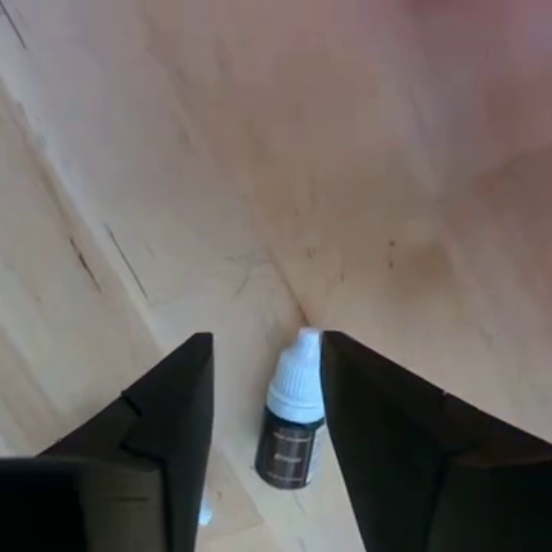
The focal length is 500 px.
How far must the arm move sideways so the gripper is aligned with the white cap at (296, 404)?
=> 0.8 centimeters right
To line the tool tip up with the smaller white-capped bottle at (292, 434), do you move up or down in the image?
Options: up | down
=> down
How far is the white cap at (296, 404) displaced vertically from the end effector's aim, in the end effector frame?
Options: 2.9 centimeters up | 2.9 centimeters down
=> 2.9 centimeters down
What lateral correction lines the TCP up with the smaller white-capped bottle at (292, 434)?
=> 0.7 centimeters right
